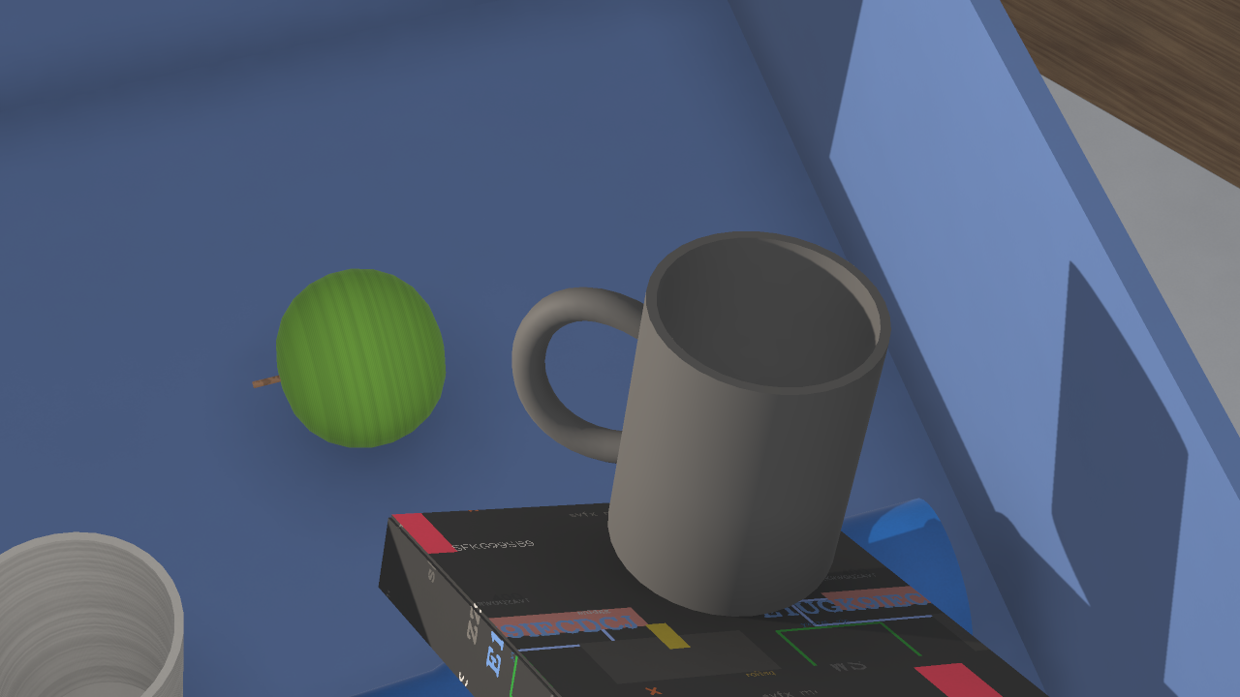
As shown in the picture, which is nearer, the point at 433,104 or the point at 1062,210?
the point at 1062,210

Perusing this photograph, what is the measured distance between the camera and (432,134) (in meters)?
1.07

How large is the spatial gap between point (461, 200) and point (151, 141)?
0.13 metres

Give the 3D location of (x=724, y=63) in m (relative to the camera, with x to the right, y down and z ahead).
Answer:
(0.044, -0.119, 1.089)

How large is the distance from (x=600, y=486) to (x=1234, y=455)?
1.022ft

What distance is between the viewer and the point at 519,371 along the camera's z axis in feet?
2.50

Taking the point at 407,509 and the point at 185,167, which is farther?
the point at 185,167

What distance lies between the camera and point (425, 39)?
43.27 inches

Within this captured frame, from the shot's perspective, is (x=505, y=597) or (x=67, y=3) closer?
(x=505, y=597)

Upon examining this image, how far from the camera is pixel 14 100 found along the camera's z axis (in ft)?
3.52

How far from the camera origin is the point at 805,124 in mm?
1035

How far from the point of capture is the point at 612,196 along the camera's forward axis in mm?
1045

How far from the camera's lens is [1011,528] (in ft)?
2.95

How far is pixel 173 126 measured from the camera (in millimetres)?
1071

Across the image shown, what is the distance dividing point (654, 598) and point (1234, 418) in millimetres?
313

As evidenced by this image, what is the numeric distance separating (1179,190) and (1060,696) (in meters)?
0.25

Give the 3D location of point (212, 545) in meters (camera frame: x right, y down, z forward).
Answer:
(-0.148, 0.072, 0.947)

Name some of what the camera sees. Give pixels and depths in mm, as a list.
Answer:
- mug (714,442): 717 mm
